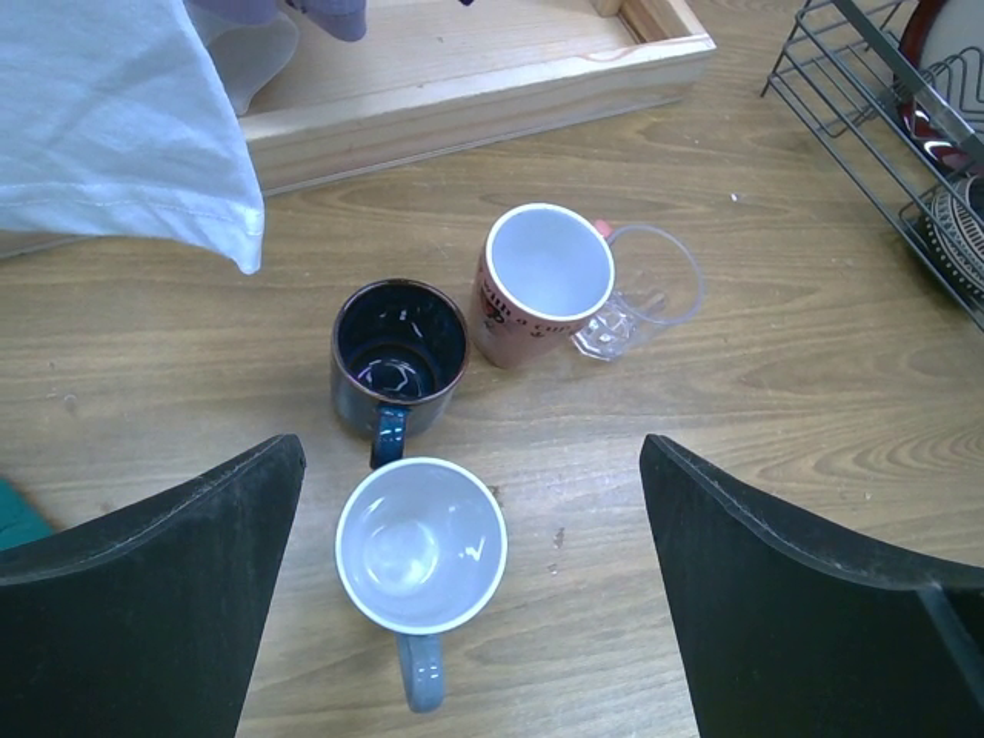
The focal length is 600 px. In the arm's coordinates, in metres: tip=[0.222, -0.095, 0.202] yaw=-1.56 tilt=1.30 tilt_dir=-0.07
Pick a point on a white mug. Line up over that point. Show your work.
White mug: pixel (420, 546)
Where the gripper would land: (395, 549)
Offset right in the image: about 0.013 m
Offset up in the image: about 0.002 m
Image right, in the arm's axes = (cos(yaw), sin(yaw)) = (cos(-1.56), sin(-1.56)) = (0.011, -1.000)
Image up, in the arm's axes = (-sin(yaw), cos(yaw)) = (1.000, 0.011)
Move = offset right * image right + offset up * image up = 0.013 * (0.011, -1.000) + 0.002 * (1.000, 0.011) = (0.002, -0.013) m
Goal = tip + move = (0.222, -0.095) + (0.002, -0.013) = (0.224, -0.108) m
Distance to move = sqrt(0.002^2 + (-0.013)^2) = 0.013 m
Lined up before the move (within 0.02 m)? 0.013 < 0.02, so yes
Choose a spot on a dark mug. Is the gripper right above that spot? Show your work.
Dark mug: pixel (400, 346)
Where the gripper would land: (395, 549)
Offset right in the image: about -0.005 m
Offset up in the image: about 0.108 m
Image right, in the arm's axes = (cos(yaw), sin(yaw)) = (cos(-1.56), sin(-1.56)) = (0.011, -1.000)
Image up, in the arm's axes = (-sin(yaw), cos(yaw)) = (1.000, 0.011)
Move = offset right * image right + offset up * image up = -0.005 * (0.011, -1.000) + 0.108 * (1.000, 0.011) = (0.108, 0.006) m
Goal = tip + move = (0.222, -0.095) + (0.108, 0.006) = (0.330, -0.089) m
Distance to move = sqrt(0.108^2 + 0.006^2) = 0.108 m
Lined up (within 0.02 m)? 0.108 >= 0.02, so no
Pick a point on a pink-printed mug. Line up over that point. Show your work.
Pink-printed mug: pixel (541, 277)
Where the gripper would land: (395, 549)
Offset right in the image: about 0.073 m
Offset up in the image: about 0.151 m
Image right, in the arm's axes = (cos(yaw), sin(yaw)) = (cos(-1.56), sin(-1.56)) = (0.011, -1.000)
Image up, in the arm's axes = (-sin(yaw), cos(yaw)) = (1.000, 0.011)
Move = offset right * image right + offset up * image up = 0.073 * (0.011, -1.000) + 0.151 * (1.000, 0.011) = (0.152, -0.071) m
Goal = tip + move = (0.222, -0.095) + (0.152, -0.071) = (0.374, -0.166) m
Distance to move = sqrt(0.152^2 + (-0.071)^2) = 0.168 m
Lined up before the move (within 0.02 m)? 0.168 >= 0.02, so no
